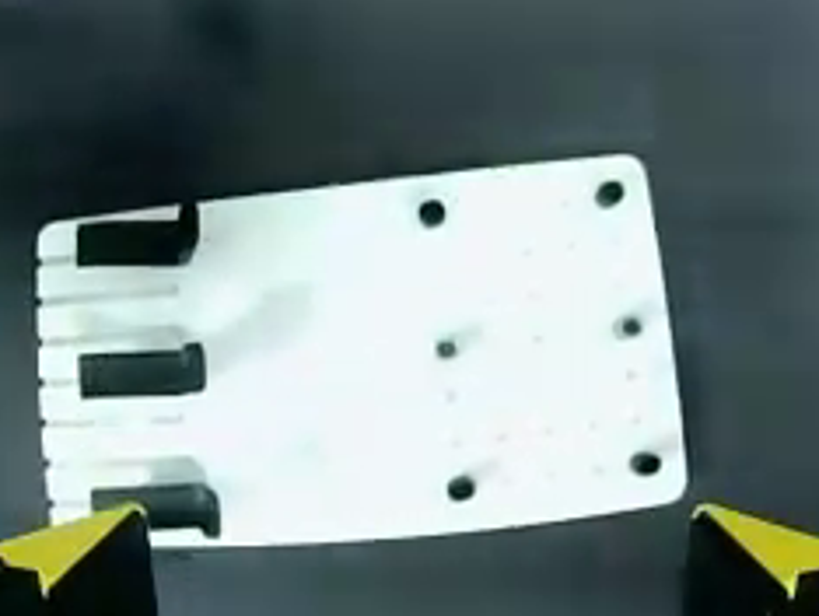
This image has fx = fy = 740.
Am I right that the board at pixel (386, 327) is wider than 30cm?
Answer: no
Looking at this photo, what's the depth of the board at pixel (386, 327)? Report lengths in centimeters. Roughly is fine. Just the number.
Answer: 32
